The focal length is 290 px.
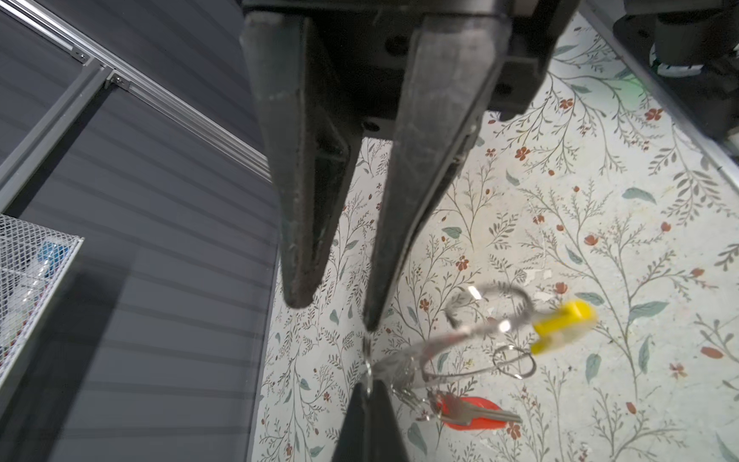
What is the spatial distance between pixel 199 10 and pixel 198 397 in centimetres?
66.8

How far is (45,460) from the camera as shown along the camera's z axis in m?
0.369

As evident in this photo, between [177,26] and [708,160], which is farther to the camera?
[177,26]

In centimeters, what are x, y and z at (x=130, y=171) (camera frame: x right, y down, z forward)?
(-47.4, -11.0, 56.6)

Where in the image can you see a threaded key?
(471, 414)

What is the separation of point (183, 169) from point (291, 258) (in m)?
0.709

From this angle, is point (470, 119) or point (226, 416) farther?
point (226, 416)

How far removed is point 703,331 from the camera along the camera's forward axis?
232 millimetres

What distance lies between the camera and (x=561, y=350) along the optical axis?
0.286 meters

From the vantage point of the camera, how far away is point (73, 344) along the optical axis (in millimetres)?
425

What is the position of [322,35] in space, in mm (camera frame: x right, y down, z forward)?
(-14, -52, 83)

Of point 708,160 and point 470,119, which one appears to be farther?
point 708,160

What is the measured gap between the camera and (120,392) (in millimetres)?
446

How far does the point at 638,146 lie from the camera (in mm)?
311

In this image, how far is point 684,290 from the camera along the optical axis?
0.248m

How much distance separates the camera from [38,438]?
0.371m

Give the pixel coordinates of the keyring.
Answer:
(562, 325)

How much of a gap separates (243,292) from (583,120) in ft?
2.268

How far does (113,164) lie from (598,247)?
781mm
